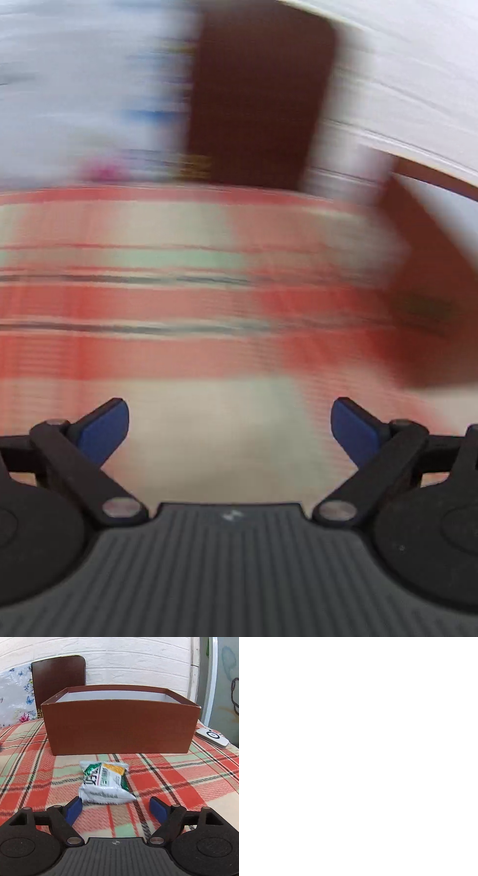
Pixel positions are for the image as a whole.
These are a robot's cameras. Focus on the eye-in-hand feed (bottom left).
depth check: the open brown box at pixel column 120, row 727 vs the white remote at pixel column 212, row 737, which is farther Answer: white remote
Does the point at column 173, row 779 lie farther from the camera than the point at column 104, row 781? True or false? Answer: true
I want to know how far the plaid cloth at pixel column 200, row 784 is from the camera. Give it in mm. Just the number. Answer: 188
In this picture, how far from the camera is the point at column 19, row 694 in mm? Just the number. Answer: 422
